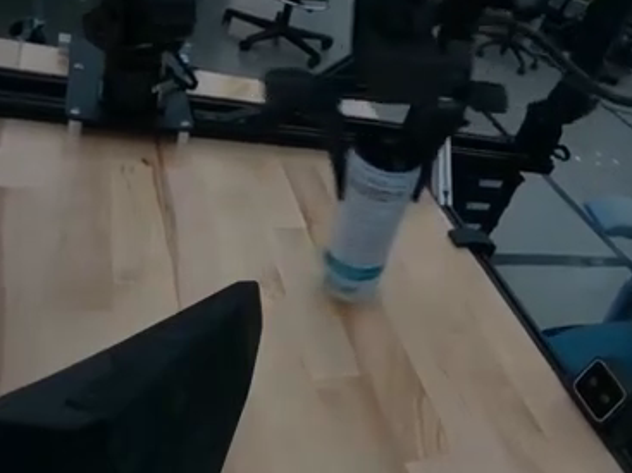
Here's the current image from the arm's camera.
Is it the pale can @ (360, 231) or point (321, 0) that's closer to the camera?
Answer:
the pale can @ (360, 231)
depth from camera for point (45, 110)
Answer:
62.2 cm
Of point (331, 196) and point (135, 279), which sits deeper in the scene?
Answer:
point (331, 196)
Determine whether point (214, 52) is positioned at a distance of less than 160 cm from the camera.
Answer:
no
